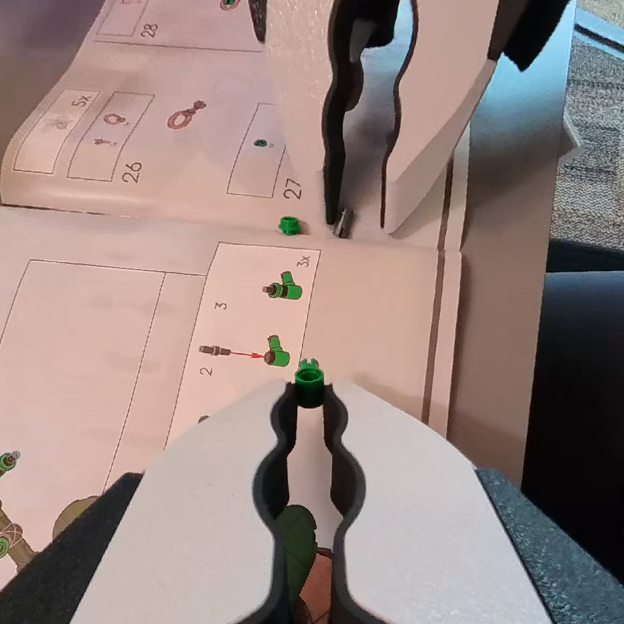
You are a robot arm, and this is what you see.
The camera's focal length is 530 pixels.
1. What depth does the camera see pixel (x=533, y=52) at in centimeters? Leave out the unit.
18.9
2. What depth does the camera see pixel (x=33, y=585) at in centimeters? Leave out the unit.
6.8
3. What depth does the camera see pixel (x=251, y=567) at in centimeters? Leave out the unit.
7.1
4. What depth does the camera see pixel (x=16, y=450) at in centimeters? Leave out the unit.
15.8
